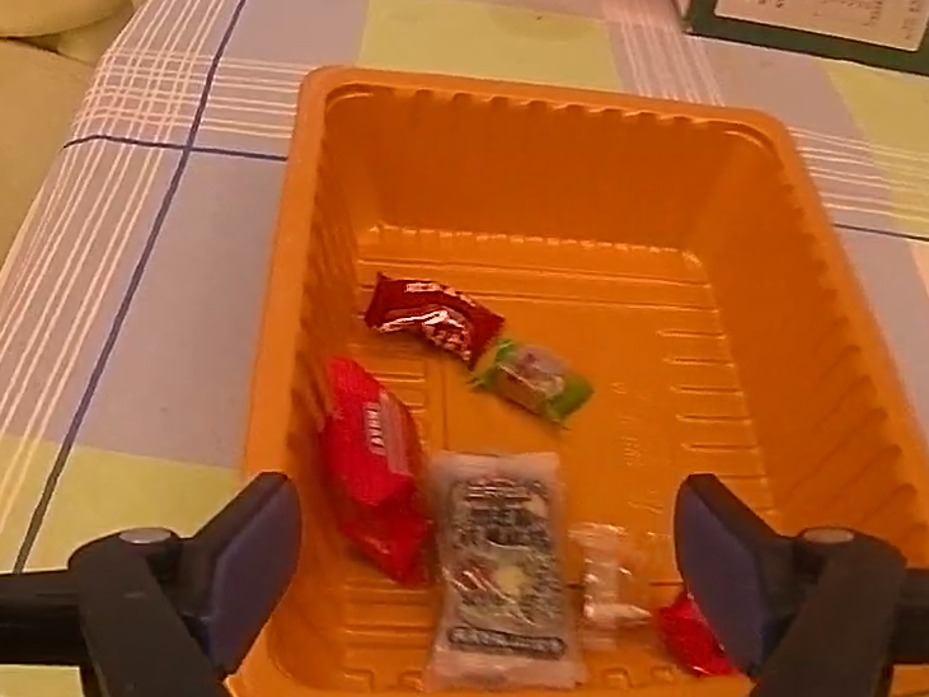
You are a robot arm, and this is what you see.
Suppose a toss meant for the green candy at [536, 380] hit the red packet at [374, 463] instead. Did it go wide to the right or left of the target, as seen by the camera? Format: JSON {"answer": "left"}
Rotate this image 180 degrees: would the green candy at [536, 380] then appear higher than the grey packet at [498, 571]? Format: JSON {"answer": "no"}
